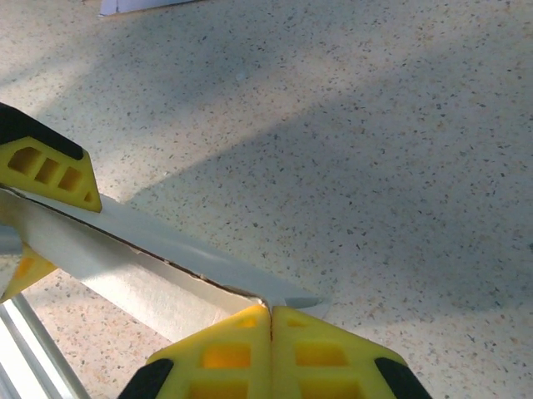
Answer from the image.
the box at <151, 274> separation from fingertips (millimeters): 46
